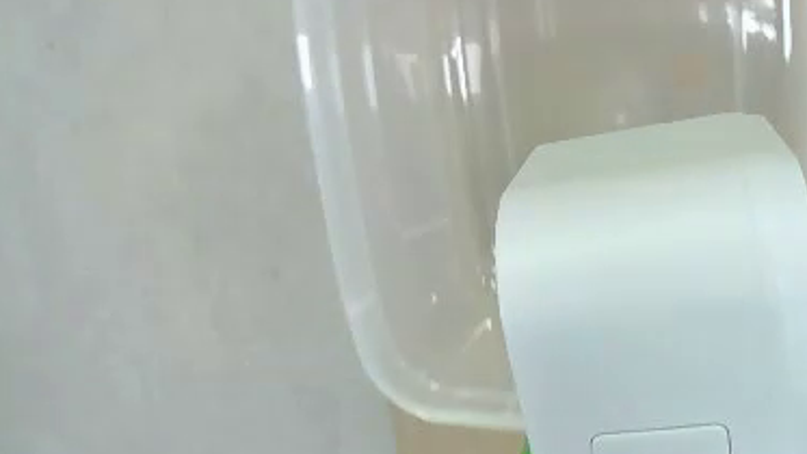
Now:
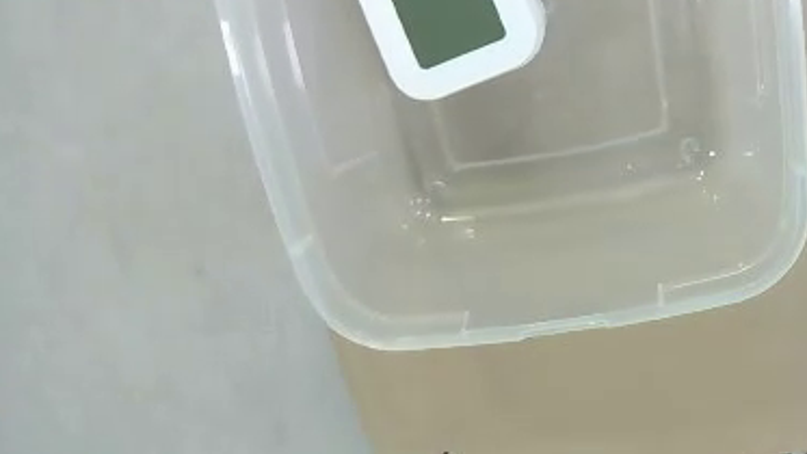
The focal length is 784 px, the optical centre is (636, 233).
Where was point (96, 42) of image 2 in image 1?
[197, 39]
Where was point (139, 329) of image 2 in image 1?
[202, 324]
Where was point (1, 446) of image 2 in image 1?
[46, 410]
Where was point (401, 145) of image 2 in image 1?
[473, 211]
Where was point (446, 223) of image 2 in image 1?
hidden
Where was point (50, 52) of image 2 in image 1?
[151, 42]
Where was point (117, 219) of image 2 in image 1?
[196, 214]
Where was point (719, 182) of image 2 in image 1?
hidden
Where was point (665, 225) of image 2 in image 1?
hidden
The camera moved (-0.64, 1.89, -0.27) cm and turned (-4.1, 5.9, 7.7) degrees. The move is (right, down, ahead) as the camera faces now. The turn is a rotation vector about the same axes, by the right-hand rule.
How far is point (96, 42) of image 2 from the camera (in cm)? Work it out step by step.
In image 1: (197, 39)
Lens distortion: too large to triangulate
Depth ≈ 113.6 cm
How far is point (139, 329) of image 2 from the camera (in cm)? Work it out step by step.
In image 1: (202, 324)
Lens distortion: too large to triangulate
Depth ≈ 135.5 cm
